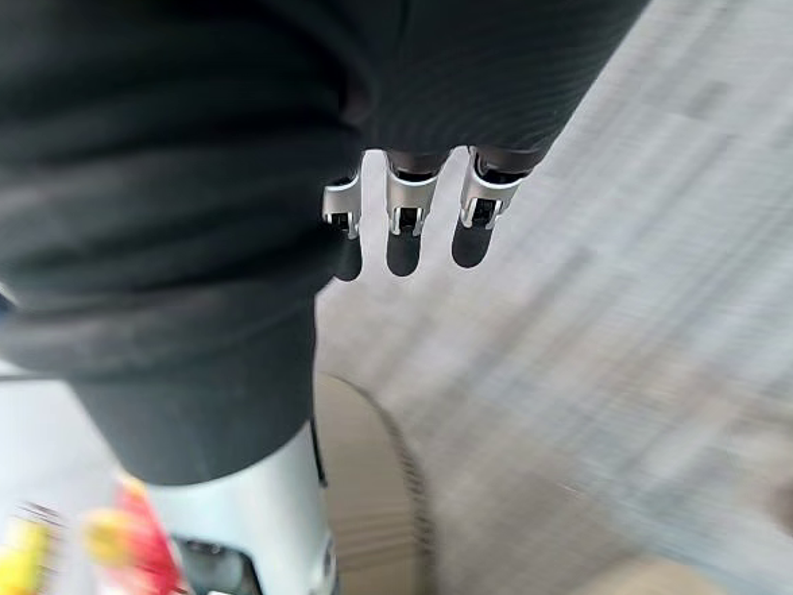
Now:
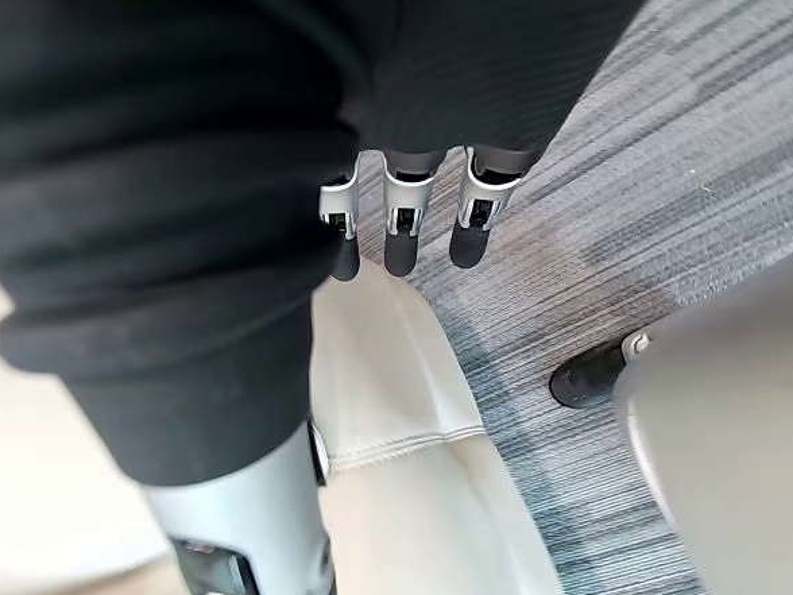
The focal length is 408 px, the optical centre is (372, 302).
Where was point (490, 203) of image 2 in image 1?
on the gripper
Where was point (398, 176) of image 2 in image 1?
on the gripper
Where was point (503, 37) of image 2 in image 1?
on the gripper
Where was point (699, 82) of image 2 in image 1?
out of view
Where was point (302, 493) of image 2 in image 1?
on the gripper
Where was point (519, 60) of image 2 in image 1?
on the gripper
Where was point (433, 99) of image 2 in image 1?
on the gripper
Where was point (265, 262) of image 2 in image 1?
on the gripper
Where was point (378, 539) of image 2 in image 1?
out of view
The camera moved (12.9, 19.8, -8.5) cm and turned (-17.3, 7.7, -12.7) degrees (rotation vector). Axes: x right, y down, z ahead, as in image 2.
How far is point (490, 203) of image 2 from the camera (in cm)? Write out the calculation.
Same point in image 1: it moves with the camera, so can't triangulate
Depth ~ 14.6 cm
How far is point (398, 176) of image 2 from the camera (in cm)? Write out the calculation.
Same point in image 1: it moves with the camera, so can't triangulate
Depth ~ 15.2 cm
